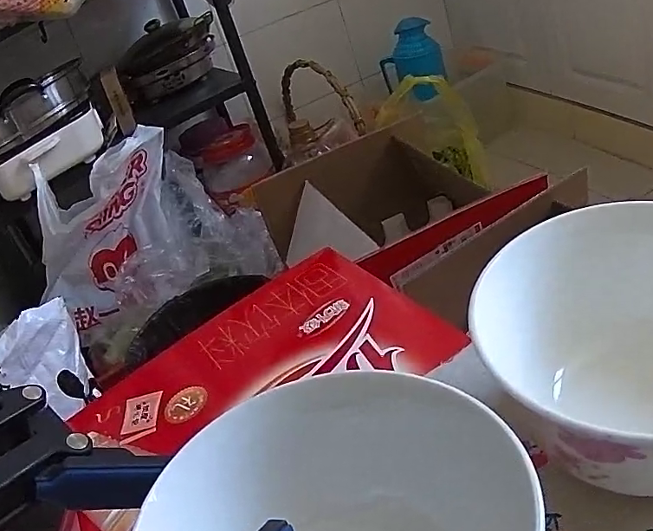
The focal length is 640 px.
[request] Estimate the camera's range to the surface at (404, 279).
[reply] about 66.8 cm
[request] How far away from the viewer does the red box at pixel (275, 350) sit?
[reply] about 53.1 cm
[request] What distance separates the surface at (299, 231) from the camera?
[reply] about 99.3 cm
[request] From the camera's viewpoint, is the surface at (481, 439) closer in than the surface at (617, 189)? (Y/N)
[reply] Y
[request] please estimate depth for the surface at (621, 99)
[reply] about 135.7 cm
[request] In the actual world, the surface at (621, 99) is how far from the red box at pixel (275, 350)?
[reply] about 119.0 cm
